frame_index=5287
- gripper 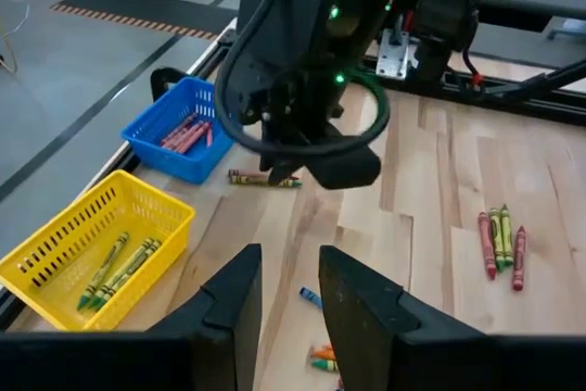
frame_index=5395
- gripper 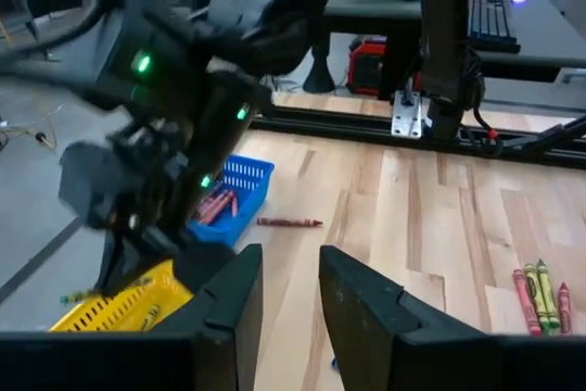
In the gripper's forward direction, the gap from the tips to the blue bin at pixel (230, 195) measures 15.9 in.
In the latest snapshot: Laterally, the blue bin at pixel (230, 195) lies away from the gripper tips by 2.2 in to the left.
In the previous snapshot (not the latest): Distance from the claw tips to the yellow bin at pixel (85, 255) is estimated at 12.9 in.
